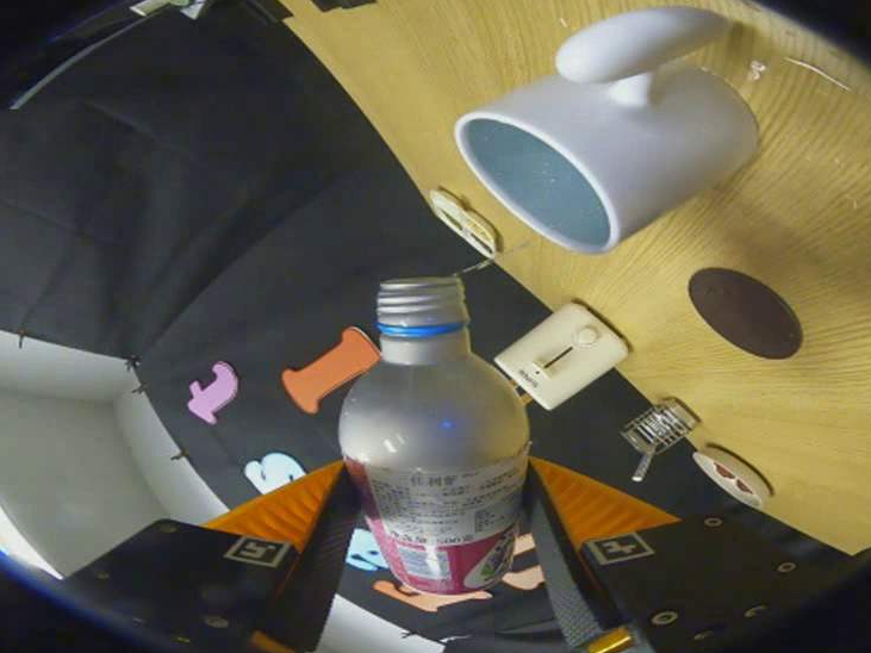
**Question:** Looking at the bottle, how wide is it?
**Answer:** It's about 5.7 centimeters across.

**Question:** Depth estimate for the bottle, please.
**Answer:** Close to 10.1 centimeters.

